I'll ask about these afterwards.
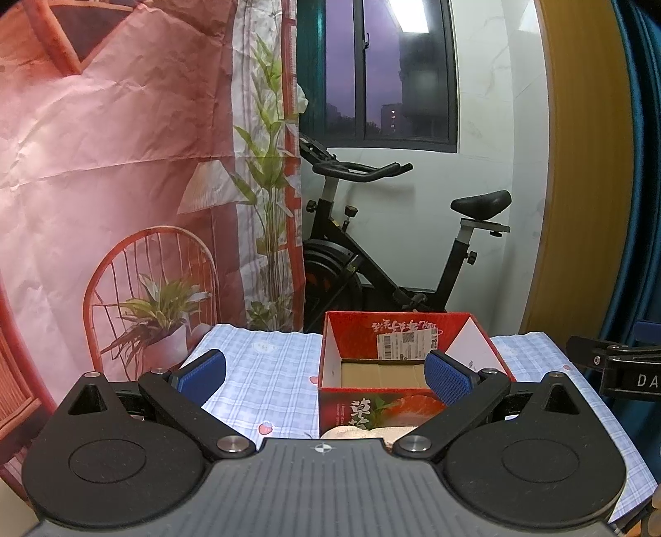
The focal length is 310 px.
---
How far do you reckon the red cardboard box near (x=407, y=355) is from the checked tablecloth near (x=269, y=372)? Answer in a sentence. The distance separating the red cardboard box near (x=407, y=355) and the checked tablecloth near (x=269, y=372) is roughly 11.7 inches.
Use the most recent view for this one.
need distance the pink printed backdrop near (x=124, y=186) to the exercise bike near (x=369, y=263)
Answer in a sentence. Taking depth into account, the pink printed backdrop near (x=124, y=186) and the exercise bike near (x=369, y=263) are 39.5 inches apart.
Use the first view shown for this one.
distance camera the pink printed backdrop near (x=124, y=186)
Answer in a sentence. As far as I can tell, the pink printed backdrop near (x=124, y=186) is 19.3 inches from the camera.
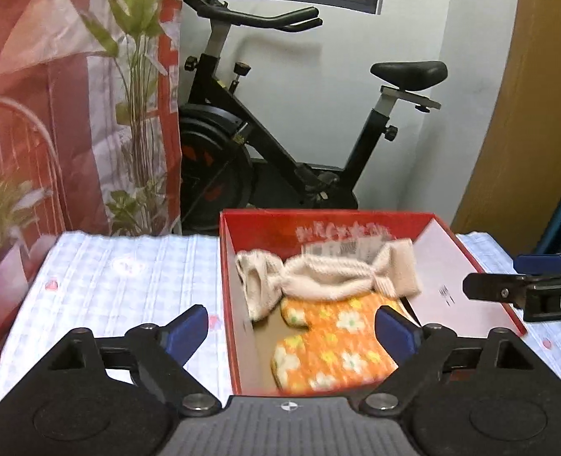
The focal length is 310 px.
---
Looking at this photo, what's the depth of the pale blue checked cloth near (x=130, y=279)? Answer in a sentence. The pale blue checked cloth near (x=130, y=279) appears at a camera distance of 16.6 inches.
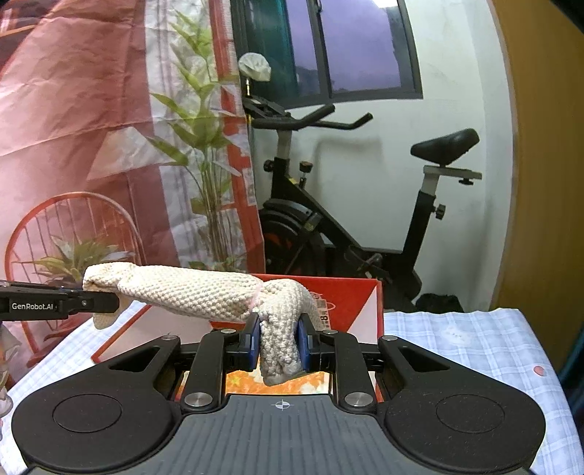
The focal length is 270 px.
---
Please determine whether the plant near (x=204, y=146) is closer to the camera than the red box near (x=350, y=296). No.
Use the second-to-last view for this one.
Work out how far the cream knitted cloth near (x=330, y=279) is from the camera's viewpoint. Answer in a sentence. The distance from the camera to the cream knitted cloth near (x=330, y=279) is 16.0 inches.
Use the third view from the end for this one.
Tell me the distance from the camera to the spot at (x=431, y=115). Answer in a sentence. The spot at (x=431, y=115) is at a depth of 51.8 inches.
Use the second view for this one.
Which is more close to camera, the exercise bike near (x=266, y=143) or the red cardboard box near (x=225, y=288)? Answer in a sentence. Comparing how far the exercise bike near (x=266, y=143) and the red cardboard box near (x=225, y=288) are from the camera, the nearer is the red cardboard box.
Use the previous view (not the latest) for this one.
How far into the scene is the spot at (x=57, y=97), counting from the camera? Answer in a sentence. The spot at (x=57, y=97) appears at a camera distance of 15.9 inches.
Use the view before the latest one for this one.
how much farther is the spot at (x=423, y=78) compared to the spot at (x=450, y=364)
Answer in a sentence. The extra depth of the spot at (x=423, y=78) over the spot at (x=450, y=364) is 27.0 inches.
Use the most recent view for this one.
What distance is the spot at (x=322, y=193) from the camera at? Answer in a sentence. In camera coordinates, the spot at (x=322, y=193) has a depth of 51.7 inches.
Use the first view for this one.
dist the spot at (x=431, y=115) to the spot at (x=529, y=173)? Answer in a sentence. The spot at (x=529, y=173) lies at a distance from the spot at (x=431, y=115) of about 23.9 inches.
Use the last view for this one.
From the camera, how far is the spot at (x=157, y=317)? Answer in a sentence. The camera sees the spot at (x=157, y=317) at a depth of 14.1 inches.
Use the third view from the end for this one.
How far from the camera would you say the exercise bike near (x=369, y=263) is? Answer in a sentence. The distance from the camera to the exercise bike near (x=369, y=263) is 51.2 inches.
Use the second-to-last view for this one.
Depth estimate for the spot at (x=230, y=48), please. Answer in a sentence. The range from the camera to the spot at (x=230, y=48) is 43.6 inches.
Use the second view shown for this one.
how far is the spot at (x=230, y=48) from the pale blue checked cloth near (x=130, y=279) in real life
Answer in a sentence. A straight line from the pale blue checked cloth near (x=130, y=279) to the spot at (x=230, y=48) would be 41.7 inches long.
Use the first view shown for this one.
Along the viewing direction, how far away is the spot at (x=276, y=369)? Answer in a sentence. The spot at (x=276, y=369) sits 25.3 inches from the camera.
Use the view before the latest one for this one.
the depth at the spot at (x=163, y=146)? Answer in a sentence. Measured from the camera, the spot at (x=163, y=146) is 33.3 inches away.
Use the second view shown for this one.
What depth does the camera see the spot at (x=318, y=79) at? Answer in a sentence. The spot at (x=318, y=79) lies at roughly 44.7 inches from the camera.
